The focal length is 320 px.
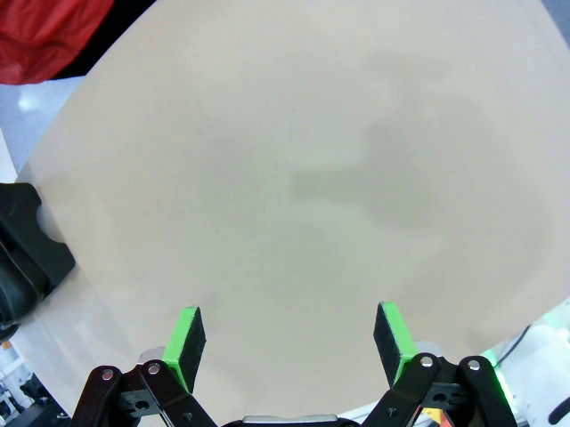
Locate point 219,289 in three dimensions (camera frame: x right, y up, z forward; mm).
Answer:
(-81, -87, 390)

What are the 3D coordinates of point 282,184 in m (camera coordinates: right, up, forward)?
(-0.002, 0.038, 0.340)

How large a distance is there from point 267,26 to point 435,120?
0.20 m

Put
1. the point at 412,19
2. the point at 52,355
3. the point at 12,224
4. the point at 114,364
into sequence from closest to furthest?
the point at 412,19, the point at 12,224, the point at 114,364, the point at 52,355

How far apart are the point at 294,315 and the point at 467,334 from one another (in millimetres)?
220

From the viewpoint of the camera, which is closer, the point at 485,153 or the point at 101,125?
the point at 485,153

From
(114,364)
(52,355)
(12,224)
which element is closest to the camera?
(12,224)

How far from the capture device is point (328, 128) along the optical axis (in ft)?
1.04

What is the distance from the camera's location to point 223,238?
0.37 meters

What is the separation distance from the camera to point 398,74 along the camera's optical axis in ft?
0.94

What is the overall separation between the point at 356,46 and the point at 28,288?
50.8 centimetres

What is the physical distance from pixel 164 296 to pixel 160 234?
0.09 metres

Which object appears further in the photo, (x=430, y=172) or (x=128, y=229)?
(x=128, y=229)

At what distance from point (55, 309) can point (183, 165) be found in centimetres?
41.1

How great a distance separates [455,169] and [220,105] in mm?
258

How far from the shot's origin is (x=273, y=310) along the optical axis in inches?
15.02

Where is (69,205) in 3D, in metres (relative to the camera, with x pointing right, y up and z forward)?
(-0.325, 0.023, 0.413)

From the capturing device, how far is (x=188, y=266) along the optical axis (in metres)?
0.39

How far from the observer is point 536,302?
1.012 feet

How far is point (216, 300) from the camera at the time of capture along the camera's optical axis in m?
0.40

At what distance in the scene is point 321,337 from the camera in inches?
14.89

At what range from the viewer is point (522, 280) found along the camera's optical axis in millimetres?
308

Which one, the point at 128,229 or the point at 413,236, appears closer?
the point at 413,236
